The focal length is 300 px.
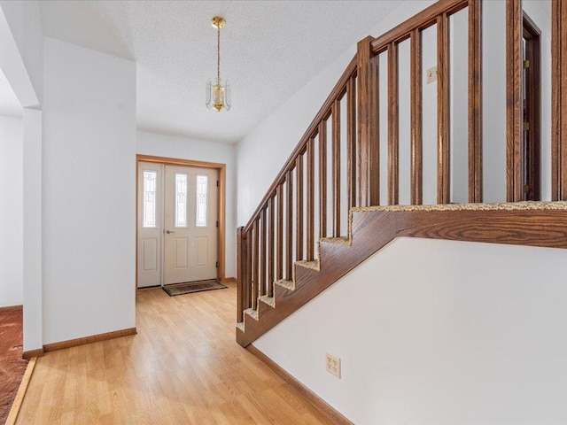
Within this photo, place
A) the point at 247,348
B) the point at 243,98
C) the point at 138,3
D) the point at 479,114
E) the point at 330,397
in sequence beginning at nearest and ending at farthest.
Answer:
the point at 479,114 < the point at 330,397 < the point at 138,3 < the point at 247,348 < the point at 243,98

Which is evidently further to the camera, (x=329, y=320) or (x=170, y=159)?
(x=170, y=159)

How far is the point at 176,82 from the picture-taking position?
125 inches

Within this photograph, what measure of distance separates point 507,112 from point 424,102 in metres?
1.21

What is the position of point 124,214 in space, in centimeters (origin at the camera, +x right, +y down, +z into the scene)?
(-147, 2, 278)

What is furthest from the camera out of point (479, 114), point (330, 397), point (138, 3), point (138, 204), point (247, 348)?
point (138, 204)

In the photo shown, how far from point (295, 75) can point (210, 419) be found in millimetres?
2980

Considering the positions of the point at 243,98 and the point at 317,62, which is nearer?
the point at 317,62

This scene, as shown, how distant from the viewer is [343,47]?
8.62ft

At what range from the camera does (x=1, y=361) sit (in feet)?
7.52

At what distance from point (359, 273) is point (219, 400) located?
3.98 feet

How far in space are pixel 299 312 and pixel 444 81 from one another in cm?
146

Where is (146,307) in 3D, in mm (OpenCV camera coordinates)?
(-1688, 1174, 3723)

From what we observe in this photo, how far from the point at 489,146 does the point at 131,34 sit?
280 cm

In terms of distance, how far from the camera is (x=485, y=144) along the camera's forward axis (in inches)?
79.2

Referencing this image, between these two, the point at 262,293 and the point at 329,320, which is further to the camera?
the point at 262,293

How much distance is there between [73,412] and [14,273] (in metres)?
2.81

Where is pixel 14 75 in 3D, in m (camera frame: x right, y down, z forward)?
(-1.69, -0.86, 1.90)

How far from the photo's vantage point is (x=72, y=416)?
1709 millimetres

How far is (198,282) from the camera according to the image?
5082mm

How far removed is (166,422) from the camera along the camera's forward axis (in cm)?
166

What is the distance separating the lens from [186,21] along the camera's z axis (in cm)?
224

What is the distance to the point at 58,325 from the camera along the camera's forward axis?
98.7 inches
